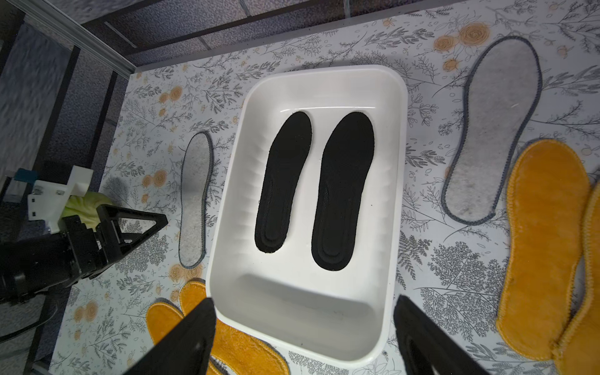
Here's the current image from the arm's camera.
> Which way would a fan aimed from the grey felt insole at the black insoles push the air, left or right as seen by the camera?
left
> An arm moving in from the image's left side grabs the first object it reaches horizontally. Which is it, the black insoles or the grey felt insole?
the black insoles
